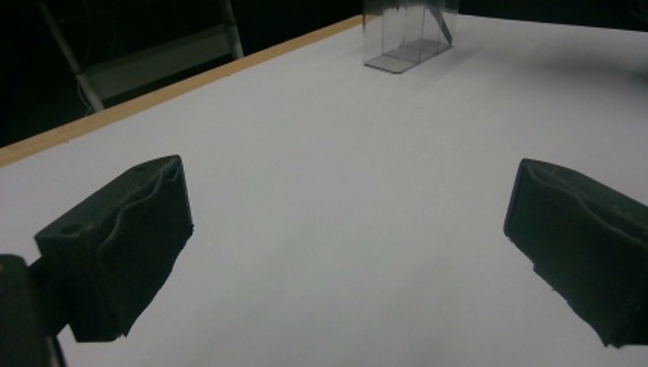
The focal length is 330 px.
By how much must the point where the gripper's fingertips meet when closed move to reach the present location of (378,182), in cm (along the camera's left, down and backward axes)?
(-3.1, -0.7, -13.8)

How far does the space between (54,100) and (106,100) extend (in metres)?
0.327

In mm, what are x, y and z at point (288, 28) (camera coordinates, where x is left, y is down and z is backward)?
(230, -1039, -2220)

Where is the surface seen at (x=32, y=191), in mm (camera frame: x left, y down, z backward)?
(242, 8, -275)

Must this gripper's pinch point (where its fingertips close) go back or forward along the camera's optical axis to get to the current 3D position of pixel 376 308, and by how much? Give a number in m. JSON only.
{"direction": "forward", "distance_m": 0.061}

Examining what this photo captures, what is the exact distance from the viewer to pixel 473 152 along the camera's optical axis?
0.272 meters

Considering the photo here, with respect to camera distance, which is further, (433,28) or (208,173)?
(433,28)

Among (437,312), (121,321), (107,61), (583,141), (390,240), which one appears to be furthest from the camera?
(107,61)

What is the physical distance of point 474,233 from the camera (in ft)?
0.678

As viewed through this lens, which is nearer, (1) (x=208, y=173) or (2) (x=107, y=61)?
(1) (x=208, y=173)

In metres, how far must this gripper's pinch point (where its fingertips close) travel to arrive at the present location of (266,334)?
0.097

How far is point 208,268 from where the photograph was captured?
201 millimetres

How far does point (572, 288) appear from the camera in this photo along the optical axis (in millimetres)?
68

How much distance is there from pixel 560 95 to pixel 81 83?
1661 mm

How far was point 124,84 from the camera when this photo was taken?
1.540 m

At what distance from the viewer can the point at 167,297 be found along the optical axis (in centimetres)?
18.8

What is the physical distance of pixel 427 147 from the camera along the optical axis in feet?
0.924

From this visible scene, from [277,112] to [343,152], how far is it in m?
0.105

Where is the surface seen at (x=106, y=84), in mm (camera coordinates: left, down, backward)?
(973, -440, -1477)

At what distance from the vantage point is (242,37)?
6.572 feet

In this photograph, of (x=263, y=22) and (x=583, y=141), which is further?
(x=263, y=22)

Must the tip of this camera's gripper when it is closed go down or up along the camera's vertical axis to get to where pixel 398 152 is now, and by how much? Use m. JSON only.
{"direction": "up", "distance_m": 0.032}

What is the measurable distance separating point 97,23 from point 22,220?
5.646 ft

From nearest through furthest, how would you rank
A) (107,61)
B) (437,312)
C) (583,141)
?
(437,312) → (583,141) → (107,61)

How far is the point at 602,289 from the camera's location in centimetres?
6.2

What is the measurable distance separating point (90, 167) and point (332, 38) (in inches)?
15.91

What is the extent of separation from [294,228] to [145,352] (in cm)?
10.5
